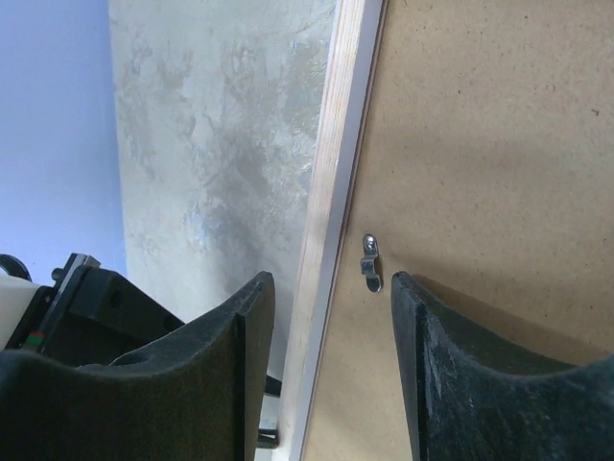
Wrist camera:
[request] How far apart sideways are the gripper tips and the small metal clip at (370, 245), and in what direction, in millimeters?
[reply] right 15 mm
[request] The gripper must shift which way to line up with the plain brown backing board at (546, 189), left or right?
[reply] right
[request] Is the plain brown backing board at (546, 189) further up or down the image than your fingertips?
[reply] up
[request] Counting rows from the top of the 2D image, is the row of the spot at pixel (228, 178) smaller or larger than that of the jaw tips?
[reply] smaller
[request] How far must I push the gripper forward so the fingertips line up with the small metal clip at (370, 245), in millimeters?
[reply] 22 mm
